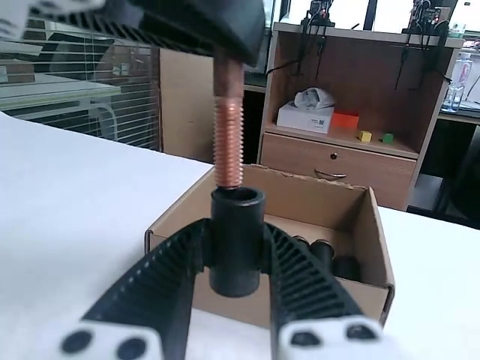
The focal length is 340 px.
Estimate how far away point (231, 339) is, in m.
0.20
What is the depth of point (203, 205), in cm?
30.2
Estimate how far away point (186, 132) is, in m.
1.09
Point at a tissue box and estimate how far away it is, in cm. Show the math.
Position in the image: (307, 115)
Opposite edges: (278, 114), (330, 120)
Apparent span = √((330 - 278)² + (120 - 114)²) = 52 px
True span ≈ 16.2 cm
Distance from the camera = focal length · true span / apparent span = 340 · 16.2 / 52 = 105.9 cm
